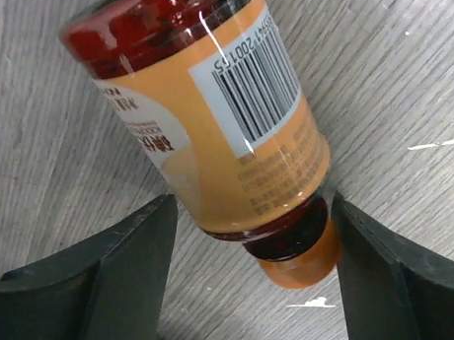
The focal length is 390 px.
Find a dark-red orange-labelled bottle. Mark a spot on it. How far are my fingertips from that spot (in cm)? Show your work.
Where the fingertips would meet: at (251, 204), depth ~ 14.9 cm
Dark-red orange-labelled bottle: at (182, 49), depth ~ 7.5 cm
Ahead = object depth - fingertip depth = 7.5 - 14.9 = -7.4 cm
Right of the fingertips ~ -1.2 cm
Down from the fingertips ~ -3.8 cm
Total distance = sqrt(ahead**2 + right**2 + down**2) = sqrt((-7.4)**2 + (-1.2)**2 + (-3.8)**2) = 8.4 cm
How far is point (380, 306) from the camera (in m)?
0.091
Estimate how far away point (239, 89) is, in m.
0.082
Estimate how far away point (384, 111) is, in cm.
12.5
